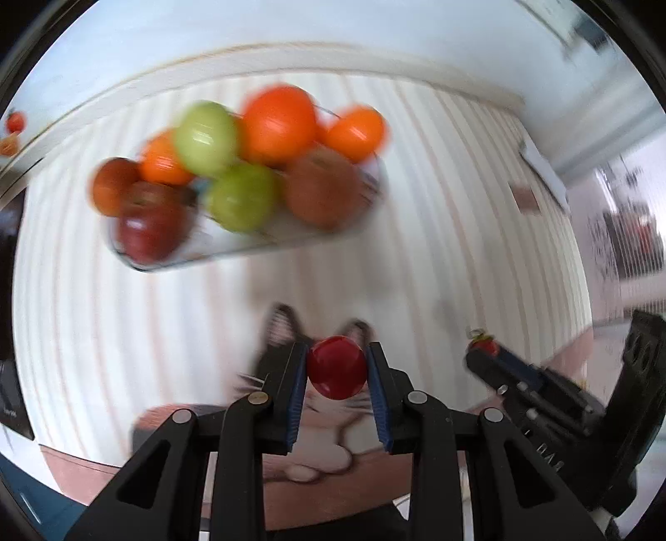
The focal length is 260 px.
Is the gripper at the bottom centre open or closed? closed around an object
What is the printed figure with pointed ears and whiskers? a cartoon cat
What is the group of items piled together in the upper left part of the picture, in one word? fruit
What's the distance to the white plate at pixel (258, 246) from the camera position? 8.6 in
